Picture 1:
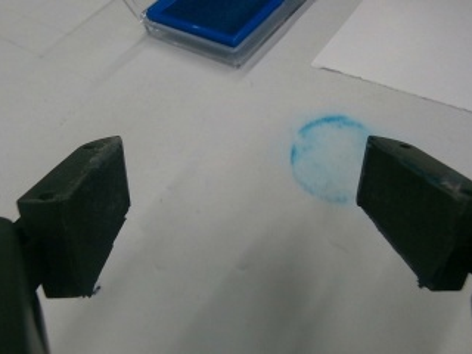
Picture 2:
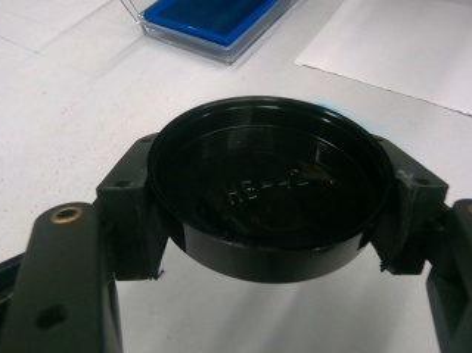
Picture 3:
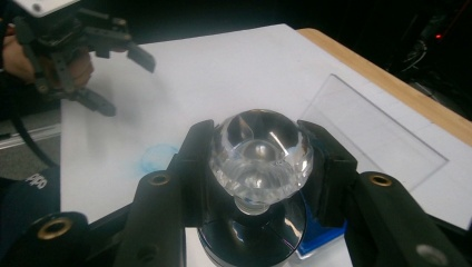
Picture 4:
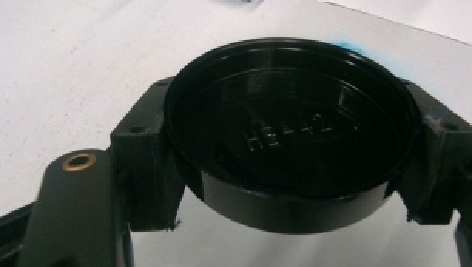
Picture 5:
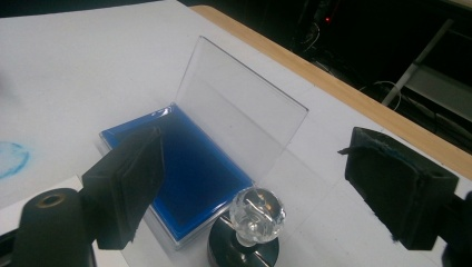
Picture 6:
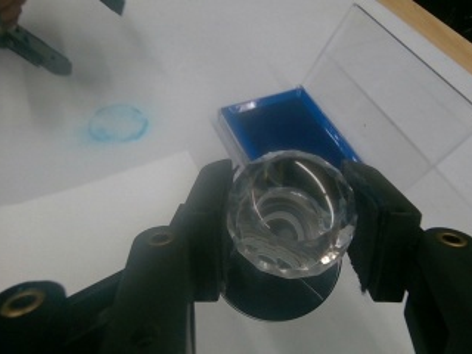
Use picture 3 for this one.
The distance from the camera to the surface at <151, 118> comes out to thirteen inches.
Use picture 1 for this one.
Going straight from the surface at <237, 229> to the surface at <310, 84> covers four inches.
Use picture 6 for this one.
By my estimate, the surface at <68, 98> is twelve inches from the camera.
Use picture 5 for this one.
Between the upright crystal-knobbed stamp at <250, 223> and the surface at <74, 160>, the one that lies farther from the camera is the surface at <74, 160>.
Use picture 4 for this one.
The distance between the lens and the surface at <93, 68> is eight inches.
